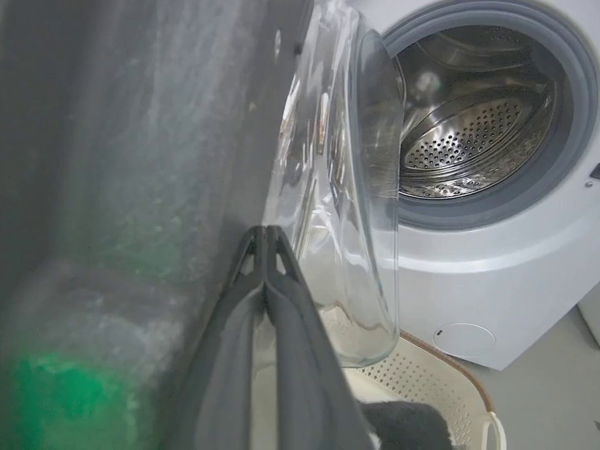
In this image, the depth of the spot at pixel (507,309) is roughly 23 inches.
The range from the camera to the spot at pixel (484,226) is 21 inches.
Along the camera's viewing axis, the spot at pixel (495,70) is 17 inches out.
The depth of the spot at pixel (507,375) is 28 inches.
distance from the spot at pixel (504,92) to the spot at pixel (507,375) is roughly 24 inches
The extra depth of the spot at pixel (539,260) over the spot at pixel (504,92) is 3 inches.
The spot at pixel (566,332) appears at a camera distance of 33 inches.
